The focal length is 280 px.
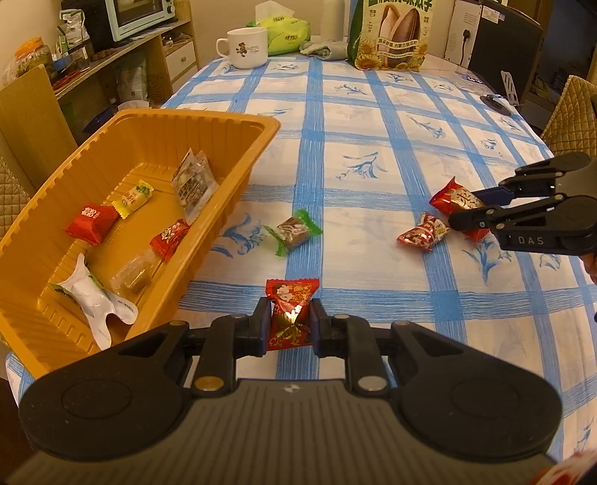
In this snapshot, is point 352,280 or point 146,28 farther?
point 146,28

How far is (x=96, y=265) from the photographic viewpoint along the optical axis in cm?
21.9

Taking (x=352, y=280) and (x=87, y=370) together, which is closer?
(x=87, y=370)

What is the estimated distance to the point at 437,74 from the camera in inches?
21.56

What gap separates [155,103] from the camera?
104.0 cm

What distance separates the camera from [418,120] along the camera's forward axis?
37.5 centimetres

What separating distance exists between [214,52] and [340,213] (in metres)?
1.34

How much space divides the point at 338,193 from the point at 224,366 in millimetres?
229

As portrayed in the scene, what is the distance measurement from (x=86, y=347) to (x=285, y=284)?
176 mm

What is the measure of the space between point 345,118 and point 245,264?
0.868 feet

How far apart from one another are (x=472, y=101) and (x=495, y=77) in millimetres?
569

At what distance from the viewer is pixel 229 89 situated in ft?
1.42

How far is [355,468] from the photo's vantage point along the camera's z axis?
3.5cm

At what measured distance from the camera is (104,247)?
230 mm

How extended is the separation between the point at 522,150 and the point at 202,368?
56.0cm

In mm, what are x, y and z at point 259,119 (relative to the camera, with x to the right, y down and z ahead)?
(-30, -107, 240)

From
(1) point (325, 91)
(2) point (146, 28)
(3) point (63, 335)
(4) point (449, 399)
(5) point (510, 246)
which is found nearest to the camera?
(4) point (449, 399)

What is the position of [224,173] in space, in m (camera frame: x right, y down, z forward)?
(-0.070, -0.066, 0.281)

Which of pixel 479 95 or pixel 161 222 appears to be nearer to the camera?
pixel 161 222

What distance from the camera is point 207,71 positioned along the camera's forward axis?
0.51m

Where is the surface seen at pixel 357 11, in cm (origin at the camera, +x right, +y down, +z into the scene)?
(13.1, -44.5, 40.7)

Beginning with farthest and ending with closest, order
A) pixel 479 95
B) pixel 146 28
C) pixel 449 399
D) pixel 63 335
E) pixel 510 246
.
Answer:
pixel 146 28 → pixel 479 95 → pixel 63 335 → pixel 510 246 → pixel 449 399

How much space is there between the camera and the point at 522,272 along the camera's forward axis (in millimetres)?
211
